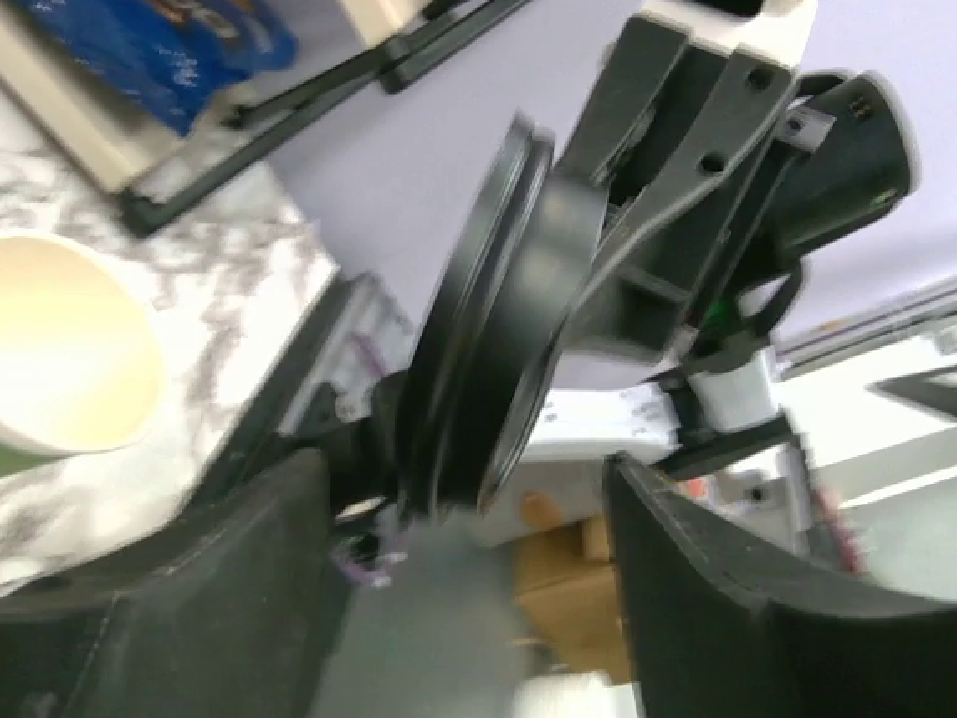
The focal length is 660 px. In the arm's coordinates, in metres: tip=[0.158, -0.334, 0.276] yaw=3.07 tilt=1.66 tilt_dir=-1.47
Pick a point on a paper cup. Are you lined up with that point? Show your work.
Paper cup: pixel (59, 364)
Spot straight below the gripper: left of the image
Gap right in the image ≈ -0.041 m, ignoring height (the point only appears right of the landing spot because of the viewpoint)
Gap up in the image ≈ 0.097 m
Image right, in the arm's axes = (cos(yaw), sin(yaw)) = (cos(3.07), sin(3.07)) = (-0.997, 0.072)
Image up, in the arm's axes = (-sin(yaw), cos(yaw)) = (-0.072, -0.997)
Move = gap right * image right + gap up * image up = -0.041 * (-0.997, 0.072) + 0.097 * (-0.072, -0.997) = (0.034, -0.100) m
Target = tip + move = (0.158, -0.334) + (0.034, -0.100) = (0.192, -0.434) m
Distance to move = sqrt(0.034^2 + (-0.100)^2) = 0.106 m
Lined up (within 0.02 m)? 0.106 >= 0.02, so no
